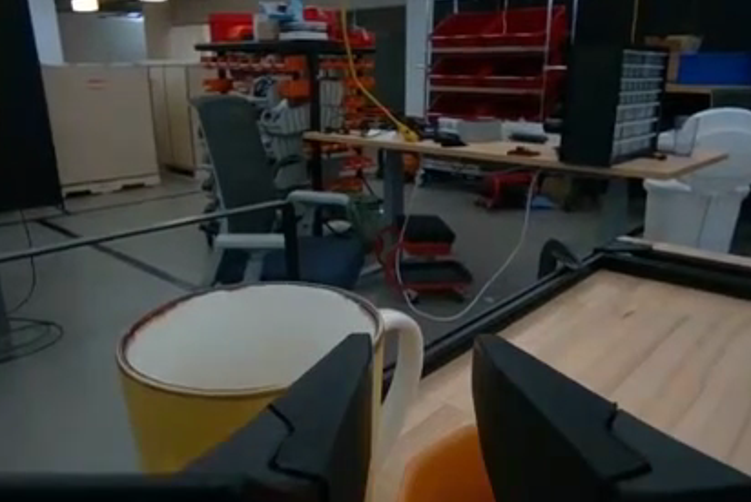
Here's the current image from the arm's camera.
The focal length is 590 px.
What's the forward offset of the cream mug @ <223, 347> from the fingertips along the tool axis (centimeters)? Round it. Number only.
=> 10
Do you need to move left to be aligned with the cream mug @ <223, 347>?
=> Yes
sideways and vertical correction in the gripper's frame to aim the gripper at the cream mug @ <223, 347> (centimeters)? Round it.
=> left by 7, then down by 5
